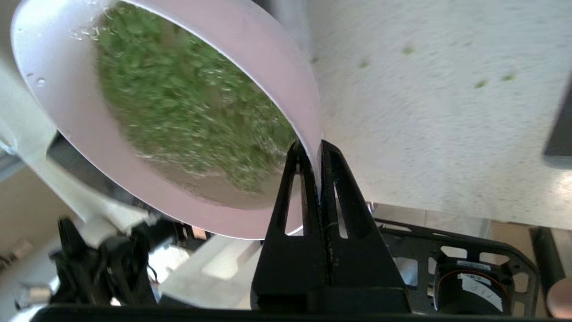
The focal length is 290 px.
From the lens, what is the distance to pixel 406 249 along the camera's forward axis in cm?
46.8

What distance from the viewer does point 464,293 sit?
1.262 ft

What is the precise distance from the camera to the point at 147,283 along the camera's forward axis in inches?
26.09

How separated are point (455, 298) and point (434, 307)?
0.108 metres

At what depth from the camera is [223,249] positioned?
475 millimetres

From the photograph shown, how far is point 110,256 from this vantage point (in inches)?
23.10

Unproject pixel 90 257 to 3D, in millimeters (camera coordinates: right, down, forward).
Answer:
(-386, 187, 561)

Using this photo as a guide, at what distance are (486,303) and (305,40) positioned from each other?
400mm

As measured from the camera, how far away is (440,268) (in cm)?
44.2

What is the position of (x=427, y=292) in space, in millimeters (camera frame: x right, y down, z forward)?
(234, 217, 476)

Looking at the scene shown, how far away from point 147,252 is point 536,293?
72.4 cm

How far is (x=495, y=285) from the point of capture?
39.0cm

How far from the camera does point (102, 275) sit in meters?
0.581

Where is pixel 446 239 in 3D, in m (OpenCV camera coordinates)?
(0.243, 0.117, 0.436)

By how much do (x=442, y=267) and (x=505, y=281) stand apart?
0.079 metres

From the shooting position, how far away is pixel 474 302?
36.9 cm
